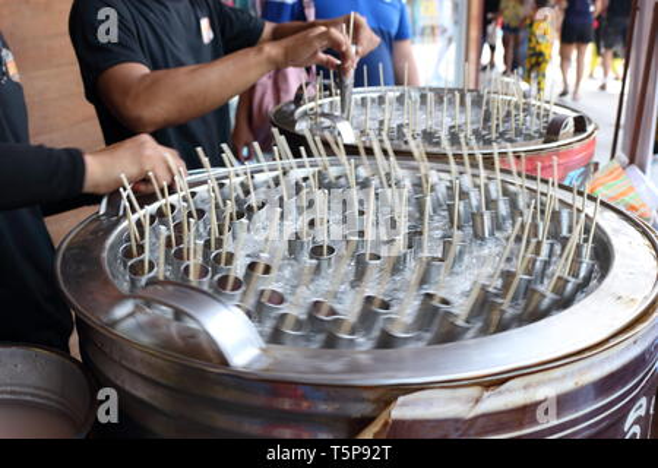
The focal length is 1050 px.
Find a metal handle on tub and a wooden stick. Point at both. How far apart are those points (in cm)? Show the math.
Metal handle on tub: at (212, 321), depth ≈ 132.4 cm
Wooden stick: at (565, 256), depth ≈ 151.7 cm
Difference in the image plane ≈ 49.2 cm
Depth difference = 151.7 − 132.4 = 19.3 cm
Distance = √(difference in the image plane² + depth difference²) = √(49.2² + 19.3²) = 52.9 cm
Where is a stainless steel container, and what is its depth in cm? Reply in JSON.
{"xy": [534, 145], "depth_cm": 210.6}
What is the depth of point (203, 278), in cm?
154.1
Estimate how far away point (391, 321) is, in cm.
143.9
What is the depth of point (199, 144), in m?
2.46
